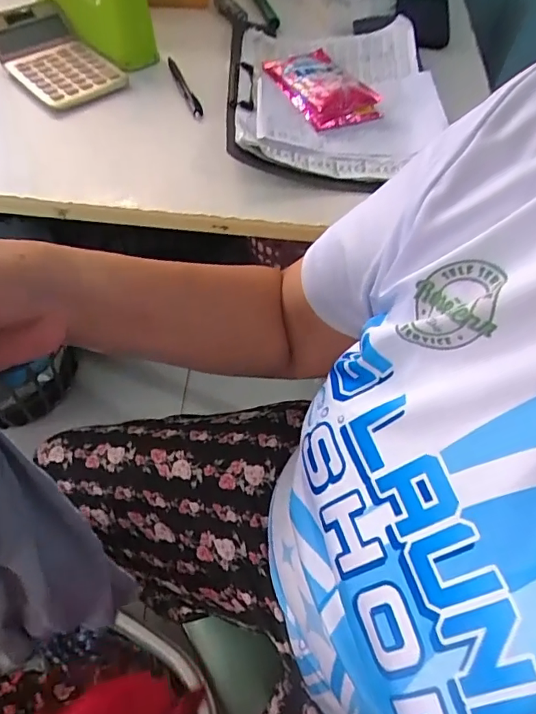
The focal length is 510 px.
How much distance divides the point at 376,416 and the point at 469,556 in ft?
0.270

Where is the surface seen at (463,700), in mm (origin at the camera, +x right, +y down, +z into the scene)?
(88, 154, 224)

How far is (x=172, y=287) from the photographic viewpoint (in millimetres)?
352

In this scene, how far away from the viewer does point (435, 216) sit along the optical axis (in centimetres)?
26.4

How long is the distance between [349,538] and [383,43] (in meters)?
0.688

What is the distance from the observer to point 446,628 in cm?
23.7

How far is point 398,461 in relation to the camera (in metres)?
0.268

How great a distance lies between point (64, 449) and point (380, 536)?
0.410 m

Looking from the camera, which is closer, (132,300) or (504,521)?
(504,521)

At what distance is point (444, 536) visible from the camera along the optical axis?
0.245m

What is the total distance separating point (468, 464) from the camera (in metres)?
0.241

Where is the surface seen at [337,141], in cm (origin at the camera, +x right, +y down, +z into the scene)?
(7.9, -24.6, 59.5)

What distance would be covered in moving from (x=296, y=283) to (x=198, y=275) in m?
0.097

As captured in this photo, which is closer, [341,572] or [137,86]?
[341,572]

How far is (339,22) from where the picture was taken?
2.738 feet

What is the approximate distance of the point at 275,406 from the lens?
1.958 feet

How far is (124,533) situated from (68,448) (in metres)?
0.118

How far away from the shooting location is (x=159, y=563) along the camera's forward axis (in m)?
0.503

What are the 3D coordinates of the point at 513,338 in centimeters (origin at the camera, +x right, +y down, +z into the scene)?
(10.9, -0.8, 23.0)

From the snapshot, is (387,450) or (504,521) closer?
(504,521)

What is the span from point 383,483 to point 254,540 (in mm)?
240

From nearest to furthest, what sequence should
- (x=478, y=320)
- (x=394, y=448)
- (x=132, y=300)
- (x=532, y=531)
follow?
(x=532, y=531) < (x=478, y=320) < (x=394, y=448) < (x=132, y=300)

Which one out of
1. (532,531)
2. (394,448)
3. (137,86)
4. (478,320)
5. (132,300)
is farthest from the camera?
(137,86)
